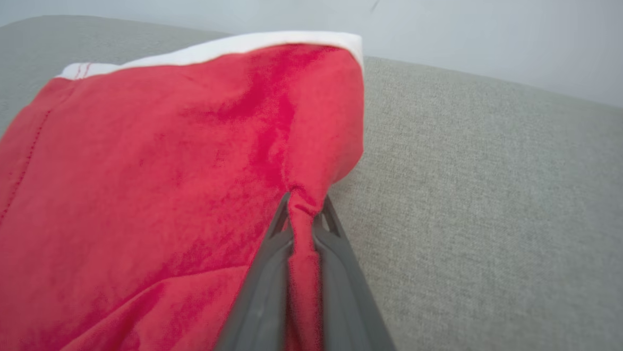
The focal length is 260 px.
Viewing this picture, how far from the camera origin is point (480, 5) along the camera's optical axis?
325 millimetres

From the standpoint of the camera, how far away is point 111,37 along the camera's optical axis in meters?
0.33

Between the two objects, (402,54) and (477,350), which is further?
(402,54)

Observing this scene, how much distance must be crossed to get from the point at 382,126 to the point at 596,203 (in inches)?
5.22

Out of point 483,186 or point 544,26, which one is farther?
point 544,26

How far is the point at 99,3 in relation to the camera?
1.674ft

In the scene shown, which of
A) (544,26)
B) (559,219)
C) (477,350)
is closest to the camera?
(477,350)

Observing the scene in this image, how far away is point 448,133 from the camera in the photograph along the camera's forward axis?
0.18 meters

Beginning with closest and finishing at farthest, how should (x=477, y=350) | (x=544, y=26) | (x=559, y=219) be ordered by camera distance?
1. (x=477, y=350)
2. (x=559, y=219)
3. (x=544, y=26)

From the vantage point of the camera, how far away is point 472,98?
0.21 metres

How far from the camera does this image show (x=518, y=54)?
0.35m

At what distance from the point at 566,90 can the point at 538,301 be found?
0.40 m

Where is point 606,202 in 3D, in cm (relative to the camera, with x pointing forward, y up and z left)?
(13.9, -1.5, -17.0)

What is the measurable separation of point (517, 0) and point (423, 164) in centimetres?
30.8

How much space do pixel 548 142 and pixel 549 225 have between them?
72 mm

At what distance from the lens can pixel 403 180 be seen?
15.4cm

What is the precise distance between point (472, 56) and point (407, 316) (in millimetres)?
392

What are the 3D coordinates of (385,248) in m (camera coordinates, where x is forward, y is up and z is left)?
(0.128, -0.036, -0.037)

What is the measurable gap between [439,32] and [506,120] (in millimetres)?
236

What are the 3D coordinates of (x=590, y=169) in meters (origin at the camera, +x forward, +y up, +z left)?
(0.156, 0.004, -0.177)

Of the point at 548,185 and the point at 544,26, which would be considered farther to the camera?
the point at 544,26

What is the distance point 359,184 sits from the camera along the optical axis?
0.504 feet

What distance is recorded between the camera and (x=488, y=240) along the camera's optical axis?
0.13 metres
